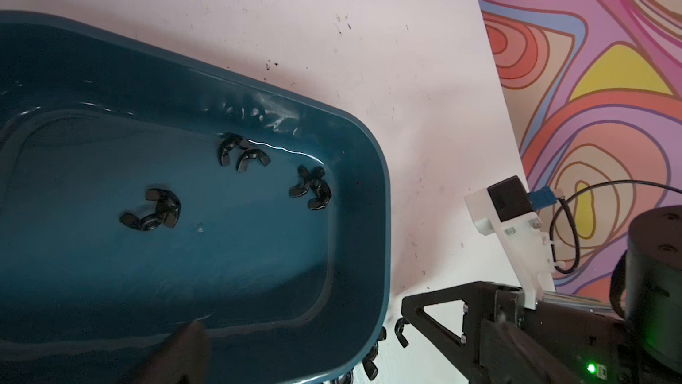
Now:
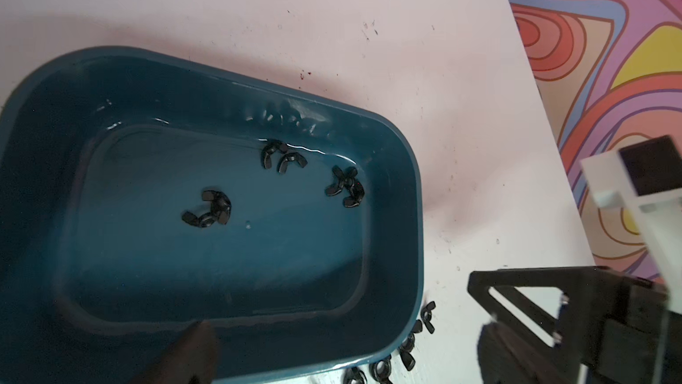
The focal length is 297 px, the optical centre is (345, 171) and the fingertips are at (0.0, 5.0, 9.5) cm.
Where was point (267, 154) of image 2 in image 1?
[225, 149]
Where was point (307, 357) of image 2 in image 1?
[266, 372]
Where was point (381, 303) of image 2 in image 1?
[346, 311]
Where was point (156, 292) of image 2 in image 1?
[84, 307]
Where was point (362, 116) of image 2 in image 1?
[331, 114]
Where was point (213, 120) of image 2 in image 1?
[161, 109]
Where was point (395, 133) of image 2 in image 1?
[366, 134]
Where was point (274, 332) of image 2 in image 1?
[227, 347]
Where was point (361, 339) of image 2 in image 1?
[326, 349]
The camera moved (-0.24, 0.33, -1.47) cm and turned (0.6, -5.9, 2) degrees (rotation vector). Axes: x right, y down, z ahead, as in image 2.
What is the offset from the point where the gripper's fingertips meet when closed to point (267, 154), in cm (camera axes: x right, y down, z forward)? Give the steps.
Same point in image 1: (225, 149)
Lens distortion: small
Corrected for the turn = (225, 149) rotated by (-0.6, 5.9, -2) degrees = (259, 156)
Disparity in x = 259 - 267 = -8 px, too small to triangulate
Depth by eye ≈ 24.7 cm
Right of the camera = (x - centre x) · depth / focal length = (267 - 345) · 24.7 / 297 = -6.5 cm
Down from the camera = (y - centre y) · depth / focal length = (154 - 171) · 24.7 / 297 = -1.4 cm
From the fingertips = (right, down, depth) - fingertips = (-6.5, -1.4, 24.7) - (0.0, 5.0, 9.5) = (-6.5, -6.4, 15.2) cm
Would the fingertips close on that exact spot? no
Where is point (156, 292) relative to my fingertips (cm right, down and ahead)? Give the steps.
Same point in image 1: (84, 307)
Lens distortion: small
Corrected for the turn = (84, 307) rotated by (-0.6, 5.9, -2) degrees = (137, 308)
Disparity in x = 137 - 156 = -19 px
Pixels from centre = 137 - 345 = -208 px
Depth = (focal length · move right - pixels from centre · move ahead) / disparity = (297 · (-0.24) - (-208) · (-1.47)) / (-19) = (-71.28 - 305.76) / (-19) = -377.04 / (-19) = 19.8 cm
Right of the camera ≈ -12.7 cm
Down from the camera ≈ 7.6 cm
From the fingertips = (right, down, depth) - fingertips = (-12.7, 7.6, 19.8) - (0.0, 5.0, 9.5) = (-12.7, 2.6, 10.3) cm
Would the fingertips close on that exact spot? no
